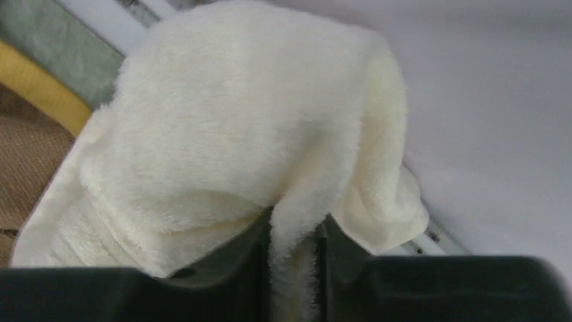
Straight-line range from the fingertips to the cream-white towel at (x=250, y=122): 4.8 cm.
